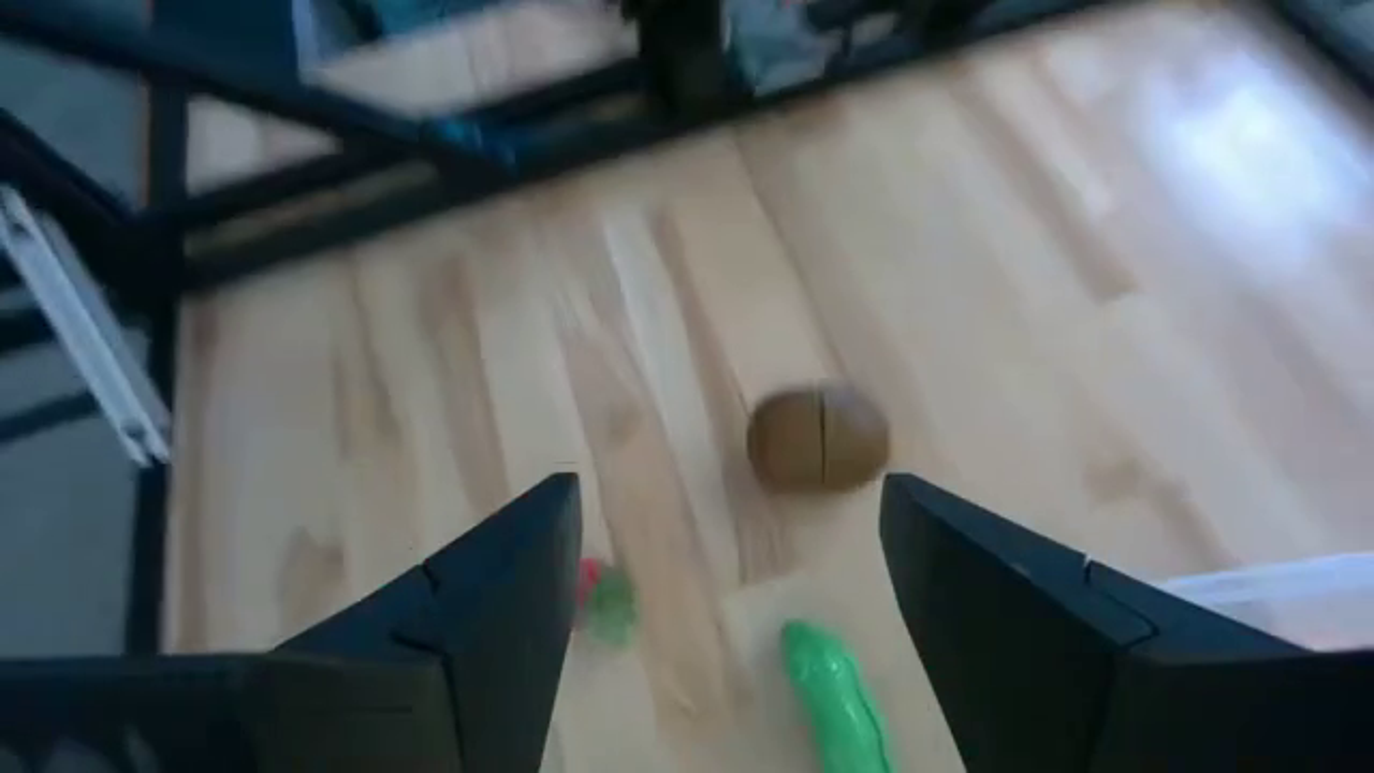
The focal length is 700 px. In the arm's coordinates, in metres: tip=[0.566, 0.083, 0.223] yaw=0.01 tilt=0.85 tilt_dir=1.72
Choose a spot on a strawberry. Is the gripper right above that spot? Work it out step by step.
Strawberry: pixel (597, 591)
Spot straight below the gripper: (788, 660)
Offset right in the image ~ -0.086 m
Offset up in the image ~ 0.033 m
Image right, in the arm's axes = (cos(yaw), sin(yaw)) = (cos(0.01), sin(0.01)) = (1.000, 0.010)
Image up, in the arm's axes = (-sin(yaw), cos(yaw)) = (-0.010, 1.000)
Move = offset right * image right + offset up * image up = -0.086 * (1.000, 0.010) + 0.033 * (-0.010, 1.000) = (-0.086, 0.032) m
Target = tip + move = (0.566, 0.083) + (-0.086, 0.032) = (0.480, 0.115) m
Distance to move = sqrt((-0.086)**2 + 0.032**2) = 0.092 m
Lined up (within 0.02 m)? 0.092 >= 0.02, so no
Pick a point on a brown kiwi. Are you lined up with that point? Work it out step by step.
Brown kiwi: pixel (816, 436)
Spot straight below the gripper: (788, 660)
Offset right in the image ~ 0.019 m
Offset up in the image ~ 0.091 m
Image right, in the arm's axes = (cos(yaw), sin(yaw)) = (cos(0.01), sin(0.01)) = (1.000, 0.010)
Image up, in the arm's axes = (-sin(yaw), cos(yaw)) = (-0.010, 1.000)
Move = offset right * image right + offset up * image up = 0.019 * (1.000, 0.010) + 0.091 * (-0.010, 1.000) = (0.018, 0.091) m
Target = tip + move = (0.566, 0.083) + (0.018, 0.091) = (0.584, 0.174) m
Distance to move = sqrt(0.018**2 + 0.091**2) = 0.093 m
Lined up (within 0.02 m)? 0.093 >= 0.02, so no
